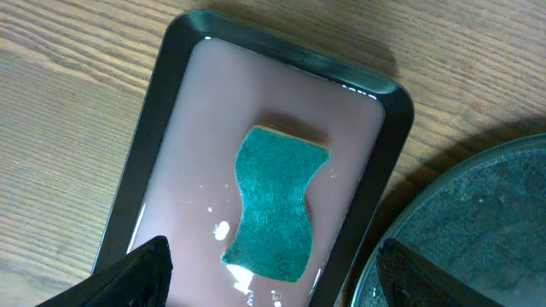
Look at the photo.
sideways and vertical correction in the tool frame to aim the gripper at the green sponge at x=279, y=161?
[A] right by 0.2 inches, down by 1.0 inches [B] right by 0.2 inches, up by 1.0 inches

[A] right by 0.2 inches, down by 1.0 inches

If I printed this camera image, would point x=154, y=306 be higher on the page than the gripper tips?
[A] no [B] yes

[A] no

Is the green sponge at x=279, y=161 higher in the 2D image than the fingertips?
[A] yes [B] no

[A] yes

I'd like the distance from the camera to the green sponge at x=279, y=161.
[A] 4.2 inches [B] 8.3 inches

[B] 8.3 inches

